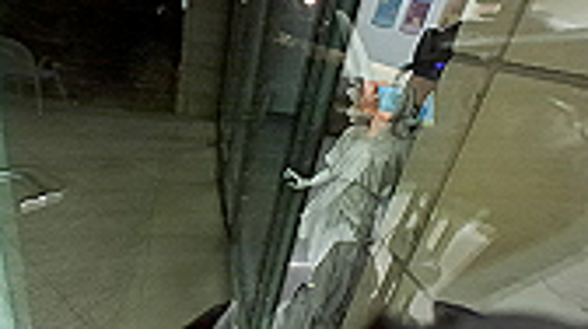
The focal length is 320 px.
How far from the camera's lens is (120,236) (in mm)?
1759

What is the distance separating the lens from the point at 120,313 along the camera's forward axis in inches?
54.59

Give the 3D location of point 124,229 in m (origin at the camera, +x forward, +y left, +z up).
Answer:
(1.801, 0.963, -0.372)

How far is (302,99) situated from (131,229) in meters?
1.45

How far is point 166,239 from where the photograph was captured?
1.82m

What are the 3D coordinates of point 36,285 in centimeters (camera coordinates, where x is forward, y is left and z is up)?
(137.5, 111.8, -53.0)

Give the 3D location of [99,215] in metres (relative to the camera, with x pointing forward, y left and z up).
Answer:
(1.857, 1.137, -0.301)

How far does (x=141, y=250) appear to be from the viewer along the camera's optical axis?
1709 mm

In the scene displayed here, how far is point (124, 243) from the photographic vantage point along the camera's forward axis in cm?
172.3

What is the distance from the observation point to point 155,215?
6.444 feet

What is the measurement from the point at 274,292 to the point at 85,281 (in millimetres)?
969

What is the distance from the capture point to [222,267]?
1745 mm

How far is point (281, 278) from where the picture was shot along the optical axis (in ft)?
3.47

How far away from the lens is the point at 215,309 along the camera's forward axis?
0.13m

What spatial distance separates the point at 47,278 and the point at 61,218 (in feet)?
1.32
